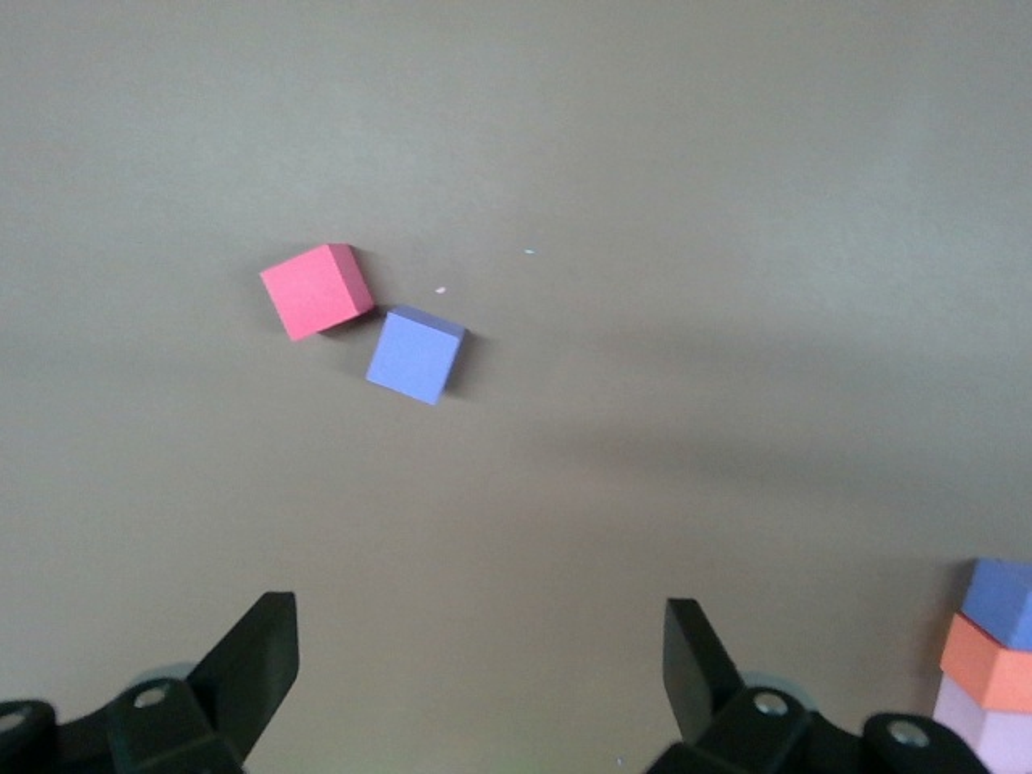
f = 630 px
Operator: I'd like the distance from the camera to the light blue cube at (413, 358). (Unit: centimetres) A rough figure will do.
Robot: 50
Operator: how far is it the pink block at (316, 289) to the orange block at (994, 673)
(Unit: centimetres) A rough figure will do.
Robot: 68
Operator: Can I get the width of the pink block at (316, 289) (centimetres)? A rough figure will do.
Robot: 7
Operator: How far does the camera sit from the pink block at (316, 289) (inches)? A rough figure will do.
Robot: 19
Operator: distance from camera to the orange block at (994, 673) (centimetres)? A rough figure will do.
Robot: 56
